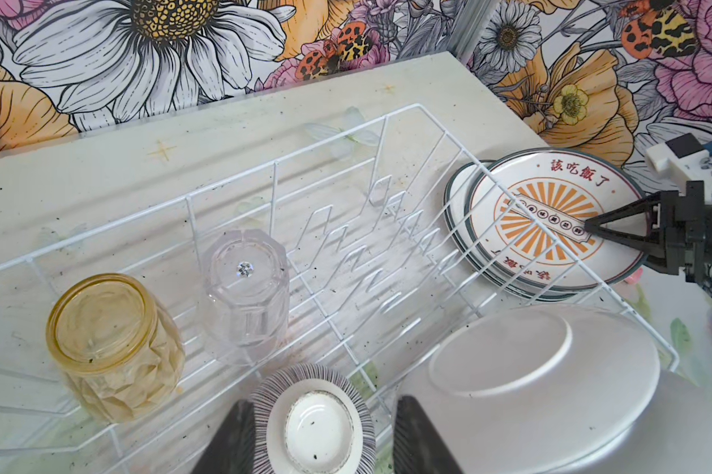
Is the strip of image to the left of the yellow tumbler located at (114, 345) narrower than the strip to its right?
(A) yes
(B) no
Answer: A
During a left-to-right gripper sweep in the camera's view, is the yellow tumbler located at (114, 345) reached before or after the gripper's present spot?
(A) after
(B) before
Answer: B
